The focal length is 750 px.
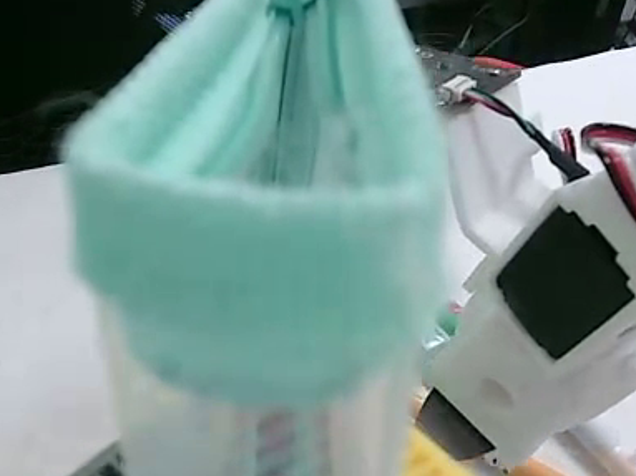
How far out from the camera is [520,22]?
268.3 cm

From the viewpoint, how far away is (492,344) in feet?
0.66

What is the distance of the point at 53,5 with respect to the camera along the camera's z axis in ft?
1.89

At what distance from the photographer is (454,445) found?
0.752 feet

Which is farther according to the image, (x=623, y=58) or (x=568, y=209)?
(x=623, y=58)

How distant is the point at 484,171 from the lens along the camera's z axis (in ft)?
0.71

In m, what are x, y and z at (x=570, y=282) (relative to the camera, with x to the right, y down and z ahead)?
(0.058, 0.011, 0.178)

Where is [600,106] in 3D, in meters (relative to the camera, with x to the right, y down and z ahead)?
(0.218, -0.101, 0.608)

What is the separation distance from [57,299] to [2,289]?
0.03 m

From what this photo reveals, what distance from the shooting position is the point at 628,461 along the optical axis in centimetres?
31.2

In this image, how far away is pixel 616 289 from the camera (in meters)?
0.17

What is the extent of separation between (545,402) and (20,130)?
52.7cm

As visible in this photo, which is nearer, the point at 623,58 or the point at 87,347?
the point at 87,347

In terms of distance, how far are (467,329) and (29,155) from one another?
18.81 inches

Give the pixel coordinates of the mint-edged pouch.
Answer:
[263,247]

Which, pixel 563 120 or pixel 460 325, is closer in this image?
pixel 460 325

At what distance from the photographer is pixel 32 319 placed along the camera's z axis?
359mm

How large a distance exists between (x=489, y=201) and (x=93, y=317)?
0.721 feet
